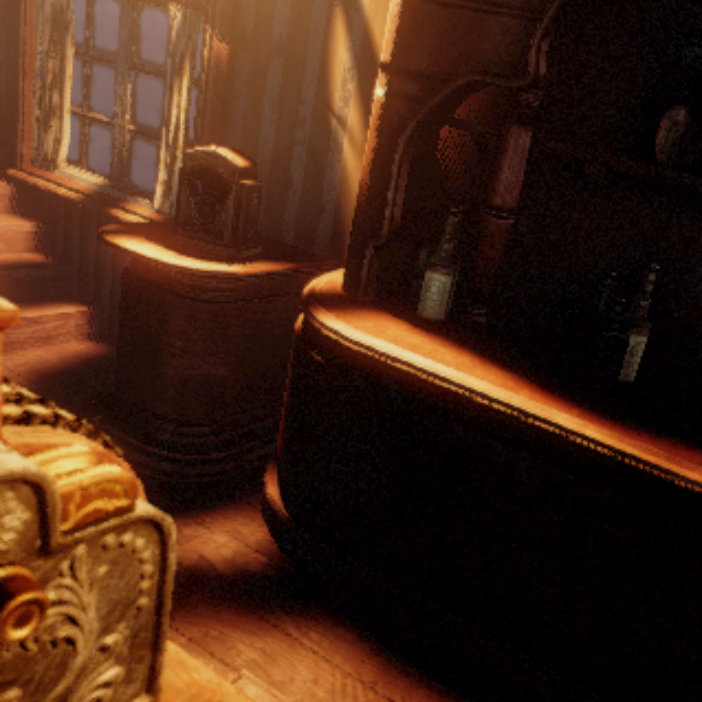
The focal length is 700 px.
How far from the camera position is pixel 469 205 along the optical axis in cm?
303

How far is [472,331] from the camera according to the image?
9.05 ft

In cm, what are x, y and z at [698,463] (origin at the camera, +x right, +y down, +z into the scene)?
(105, 34, 196)

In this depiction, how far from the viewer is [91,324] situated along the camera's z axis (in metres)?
4.71

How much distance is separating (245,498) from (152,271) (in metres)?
1.05

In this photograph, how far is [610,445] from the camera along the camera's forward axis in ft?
6.61

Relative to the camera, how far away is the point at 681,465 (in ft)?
6.28

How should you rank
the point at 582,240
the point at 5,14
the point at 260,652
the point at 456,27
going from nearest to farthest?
the point at 260,652 < the point at 456,27 < the point at 582,240 < the point at 5,14

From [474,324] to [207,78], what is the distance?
6.57 ft

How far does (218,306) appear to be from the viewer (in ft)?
10.2

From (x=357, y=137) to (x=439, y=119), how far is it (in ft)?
2.27

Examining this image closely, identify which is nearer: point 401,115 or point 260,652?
point 260,652

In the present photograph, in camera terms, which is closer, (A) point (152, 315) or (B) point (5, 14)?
(A) point (152, 315)

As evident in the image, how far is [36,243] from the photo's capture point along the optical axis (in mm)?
4868

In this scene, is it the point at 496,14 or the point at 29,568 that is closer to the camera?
the point at 29,568

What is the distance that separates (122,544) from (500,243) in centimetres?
222

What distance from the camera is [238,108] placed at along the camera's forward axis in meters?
3.82

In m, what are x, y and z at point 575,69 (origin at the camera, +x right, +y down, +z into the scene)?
(0.88, -1.10, 2.65)

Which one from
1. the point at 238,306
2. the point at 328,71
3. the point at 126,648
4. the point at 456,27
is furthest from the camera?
the point at 328,71

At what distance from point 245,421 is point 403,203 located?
4.35ft

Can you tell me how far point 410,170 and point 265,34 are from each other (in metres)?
1.30

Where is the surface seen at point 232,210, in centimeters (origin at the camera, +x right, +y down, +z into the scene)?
(-47, -60, 315)

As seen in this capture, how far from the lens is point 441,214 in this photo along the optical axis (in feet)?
10.2
